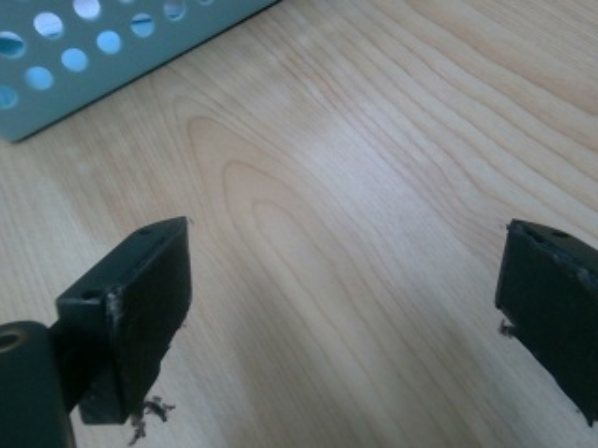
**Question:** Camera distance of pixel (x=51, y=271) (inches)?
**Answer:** That's 5.6 inches.

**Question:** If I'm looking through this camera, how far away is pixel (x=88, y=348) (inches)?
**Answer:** The depth is 2.6 inches.

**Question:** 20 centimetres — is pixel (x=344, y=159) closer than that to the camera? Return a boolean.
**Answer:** True

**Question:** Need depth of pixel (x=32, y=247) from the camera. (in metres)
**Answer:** Close to 0.147 metres.

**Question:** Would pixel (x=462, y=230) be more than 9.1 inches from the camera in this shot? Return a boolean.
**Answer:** False

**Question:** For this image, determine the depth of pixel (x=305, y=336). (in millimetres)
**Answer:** It's about 121 millimetres away.

